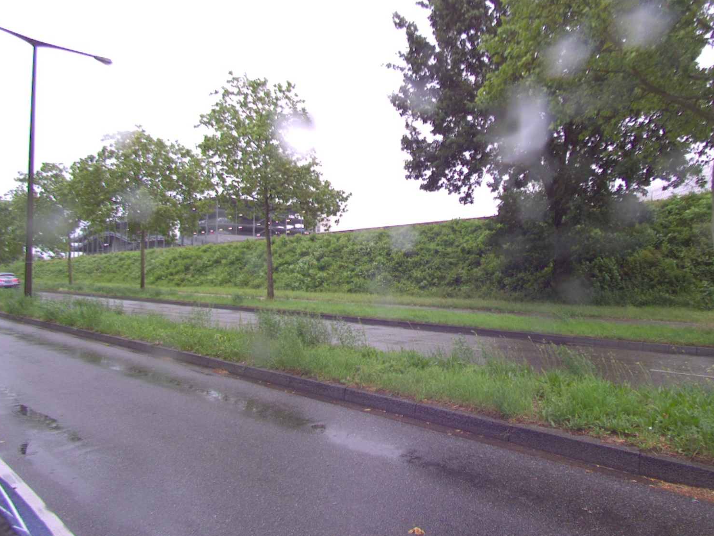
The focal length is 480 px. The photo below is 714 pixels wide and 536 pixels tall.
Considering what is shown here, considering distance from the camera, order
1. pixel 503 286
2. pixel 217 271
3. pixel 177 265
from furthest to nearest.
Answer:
pixel 177 265 → pixel 217 271 → pixel 503 286

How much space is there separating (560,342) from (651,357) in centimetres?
199

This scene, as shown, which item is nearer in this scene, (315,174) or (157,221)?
(315,174)

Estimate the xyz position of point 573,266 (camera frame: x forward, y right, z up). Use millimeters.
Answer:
(24075, 11180, 93)

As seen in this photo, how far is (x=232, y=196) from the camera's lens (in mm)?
24862

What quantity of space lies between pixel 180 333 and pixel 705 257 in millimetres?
23105

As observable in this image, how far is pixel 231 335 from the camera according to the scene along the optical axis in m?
9.56

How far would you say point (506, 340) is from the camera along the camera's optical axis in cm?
1225

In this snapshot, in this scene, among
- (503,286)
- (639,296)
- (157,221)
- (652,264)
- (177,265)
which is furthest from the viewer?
(177,265)

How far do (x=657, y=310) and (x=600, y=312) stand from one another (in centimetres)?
357

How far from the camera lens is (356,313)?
17.1 m

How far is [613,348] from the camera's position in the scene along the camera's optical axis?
34.5 ft

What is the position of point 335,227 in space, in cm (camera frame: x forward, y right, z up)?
(2554, -108, 210)

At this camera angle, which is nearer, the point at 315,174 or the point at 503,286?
the point at 315,174

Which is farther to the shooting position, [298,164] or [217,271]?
[217,271]

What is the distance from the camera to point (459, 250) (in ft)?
109

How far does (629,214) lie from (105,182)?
29.2 meters

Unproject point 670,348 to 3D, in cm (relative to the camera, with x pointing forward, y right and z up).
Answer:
(986, 670, -168)

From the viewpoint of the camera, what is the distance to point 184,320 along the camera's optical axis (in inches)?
437

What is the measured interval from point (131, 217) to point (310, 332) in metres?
30.6

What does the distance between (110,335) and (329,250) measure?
108 ft

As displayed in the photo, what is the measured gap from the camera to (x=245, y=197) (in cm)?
2435

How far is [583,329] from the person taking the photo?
41.8 ft
